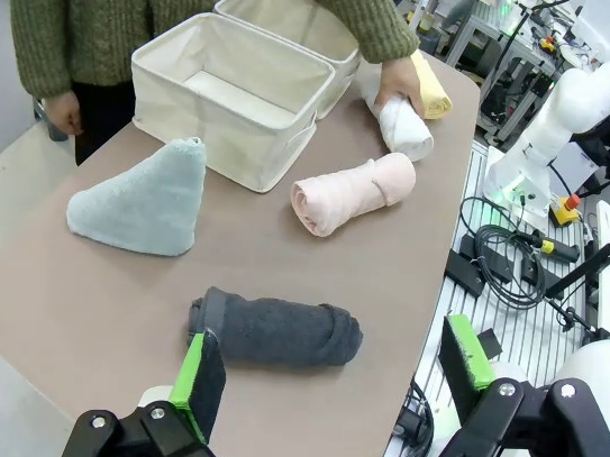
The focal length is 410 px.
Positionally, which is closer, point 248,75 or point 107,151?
point 107,151

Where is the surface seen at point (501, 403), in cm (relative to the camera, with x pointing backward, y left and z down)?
(-8.3, -4.7, 4.2)

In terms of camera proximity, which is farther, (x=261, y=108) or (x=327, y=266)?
(x=261, y=108)

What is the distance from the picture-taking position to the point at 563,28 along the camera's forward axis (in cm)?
200.3

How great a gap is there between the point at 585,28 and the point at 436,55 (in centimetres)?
111.7

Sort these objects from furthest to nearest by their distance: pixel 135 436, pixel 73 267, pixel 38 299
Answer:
pixel 73 267 → pixel 38 299 → pixel 135 436

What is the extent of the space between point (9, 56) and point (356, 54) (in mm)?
2281

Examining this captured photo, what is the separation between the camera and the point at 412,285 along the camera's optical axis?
627 millimetres

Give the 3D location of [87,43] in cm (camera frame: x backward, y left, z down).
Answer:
(-60.0, 38.6, -32.9)

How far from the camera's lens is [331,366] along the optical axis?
20.55 inches

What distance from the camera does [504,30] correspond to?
1.94m

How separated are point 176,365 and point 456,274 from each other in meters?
0.61

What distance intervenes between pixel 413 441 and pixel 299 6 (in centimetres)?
90.0

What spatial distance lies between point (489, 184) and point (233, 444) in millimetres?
933

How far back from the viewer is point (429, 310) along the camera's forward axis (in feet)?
2.00

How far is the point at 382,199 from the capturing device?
2.117 feet

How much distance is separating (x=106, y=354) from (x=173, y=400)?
1.363 feet

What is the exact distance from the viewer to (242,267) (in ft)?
1.85

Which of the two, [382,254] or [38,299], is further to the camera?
[382,254]

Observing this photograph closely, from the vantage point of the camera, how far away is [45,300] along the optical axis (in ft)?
1.49

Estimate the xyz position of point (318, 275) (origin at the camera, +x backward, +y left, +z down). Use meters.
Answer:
(-0.592, -0.020, 0.069)

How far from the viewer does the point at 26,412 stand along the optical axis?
1.02 metres

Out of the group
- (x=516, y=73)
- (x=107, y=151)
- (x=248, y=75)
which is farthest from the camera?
(x=516, y=73)
